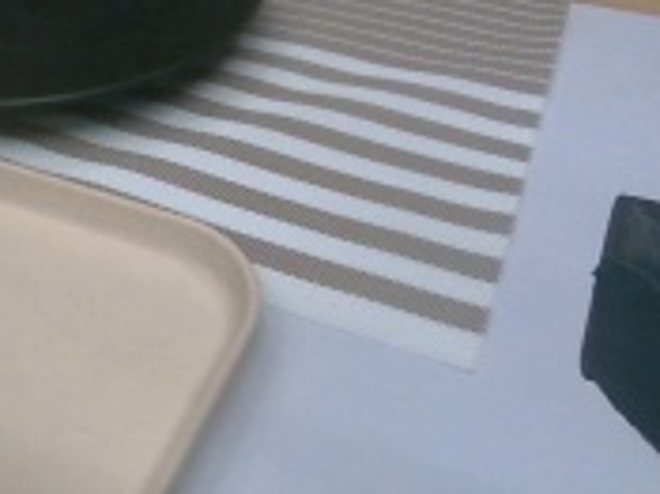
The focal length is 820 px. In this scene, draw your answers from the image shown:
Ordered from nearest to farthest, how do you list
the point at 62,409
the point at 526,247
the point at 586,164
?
the point at 62,409
the point at 526,247
the point at 586,164

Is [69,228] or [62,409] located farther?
[69,228]

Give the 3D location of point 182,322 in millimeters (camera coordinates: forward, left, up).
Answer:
(232, 42, -21)

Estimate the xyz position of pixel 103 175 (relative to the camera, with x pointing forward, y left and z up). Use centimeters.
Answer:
(27.9, 7.9, 2.5)

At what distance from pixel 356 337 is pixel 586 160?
0.13 meters

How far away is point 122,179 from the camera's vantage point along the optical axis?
279 mm

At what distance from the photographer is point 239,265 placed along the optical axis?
0.775 ft

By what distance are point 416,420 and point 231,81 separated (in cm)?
17.0

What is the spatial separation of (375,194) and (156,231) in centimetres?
8.0

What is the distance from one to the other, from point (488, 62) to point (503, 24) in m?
0.04

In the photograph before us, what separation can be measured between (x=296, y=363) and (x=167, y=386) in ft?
0.12

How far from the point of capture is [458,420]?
0.730 ft

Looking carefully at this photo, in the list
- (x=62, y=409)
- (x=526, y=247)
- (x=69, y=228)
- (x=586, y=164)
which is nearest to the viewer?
(x=62, y=409)

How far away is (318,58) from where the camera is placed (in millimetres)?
353

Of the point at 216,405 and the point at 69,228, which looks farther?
the point at 69,228

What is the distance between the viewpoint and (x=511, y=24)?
0.39 m

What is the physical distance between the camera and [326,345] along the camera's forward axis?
0.772ft

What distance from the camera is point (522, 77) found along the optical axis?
355mm

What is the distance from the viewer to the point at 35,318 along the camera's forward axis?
225mm

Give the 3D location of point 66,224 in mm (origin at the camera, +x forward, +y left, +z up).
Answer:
(254, 85, 7)

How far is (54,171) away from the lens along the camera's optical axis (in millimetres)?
279

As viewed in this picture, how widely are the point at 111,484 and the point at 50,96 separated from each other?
0.14 m

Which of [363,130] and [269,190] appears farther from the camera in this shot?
[363,130]
